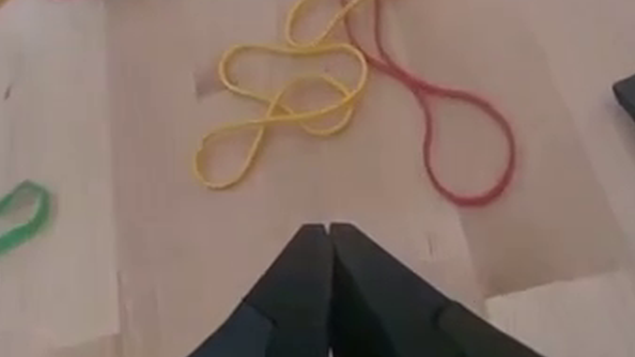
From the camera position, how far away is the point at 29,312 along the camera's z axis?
10.30 inches

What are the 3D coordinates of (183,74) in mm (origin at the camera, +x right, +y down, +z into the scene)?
(-64, -50, 283)

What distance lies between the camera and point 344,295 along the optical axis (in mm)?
85

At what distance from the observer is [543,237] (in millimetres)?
213

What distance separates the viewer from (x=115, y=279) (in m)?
0.255

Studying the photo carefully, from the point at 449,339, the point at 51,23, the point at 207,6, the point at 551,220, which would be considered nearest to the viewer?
the point at 449,339

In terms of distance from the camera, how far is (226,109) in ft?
0.880

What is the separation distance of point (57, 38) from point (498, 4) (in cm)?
22.4

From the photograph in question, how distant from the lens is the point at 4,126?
30.6 cm

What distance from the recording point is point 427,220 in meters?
0.226

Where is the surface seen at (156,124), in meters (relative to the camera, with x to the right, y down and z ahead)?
(-0.075, -0.025, 0.277)

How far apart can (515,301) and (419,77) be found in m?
0.092

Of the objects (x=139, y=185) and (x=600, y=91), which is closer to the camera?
(x=600, y=91)

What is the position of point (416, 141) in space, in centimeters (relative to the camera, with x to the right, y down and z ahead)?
(3.7, -1.4, 23.8)

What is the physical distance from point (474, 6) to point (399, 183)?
8.0 cm

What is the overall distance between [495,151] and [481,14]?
2.35 inches

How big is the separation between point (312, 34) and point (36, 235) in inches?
6.21

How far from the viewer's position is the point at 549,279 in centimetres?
20.8

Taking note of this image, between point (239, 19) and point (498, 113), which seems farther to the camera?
point (239, 19)

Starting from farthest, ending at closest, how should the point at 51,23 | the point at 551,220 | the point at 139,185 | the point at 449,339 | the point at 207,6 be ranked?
the point at 51,23 > the point at 207,6 > the point at 139,185 > the point at 551,220 > the point at 449,339

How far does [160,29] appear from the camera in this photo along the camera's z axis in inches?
11.68

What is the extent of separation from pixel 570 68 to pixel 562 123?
0.073ft

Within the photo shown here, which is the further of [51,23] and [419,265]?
[51,23]
